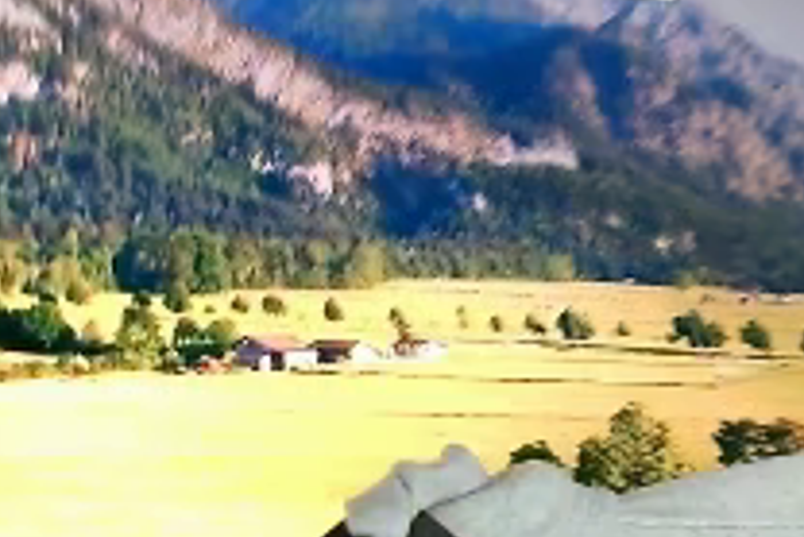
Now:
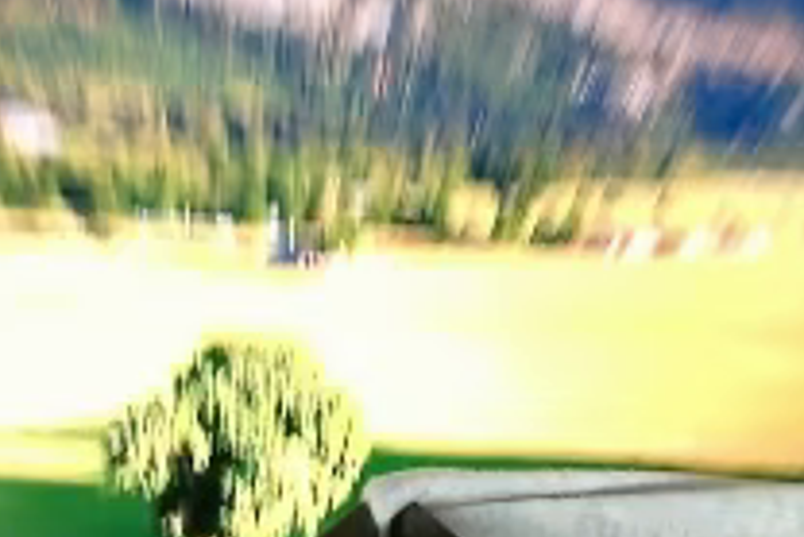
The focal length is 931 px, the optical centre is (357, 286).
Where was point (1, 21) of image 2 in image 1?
out of view
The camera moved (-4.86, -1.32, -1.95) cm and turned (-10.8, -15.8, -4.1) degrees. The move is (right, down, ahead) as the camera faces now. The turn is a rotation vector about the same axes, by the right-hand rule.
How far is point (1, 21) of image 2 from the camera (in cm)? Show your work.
Same point in image 1: out of view, so can't triangulate
Estimated depth ≈ 41.4 cm
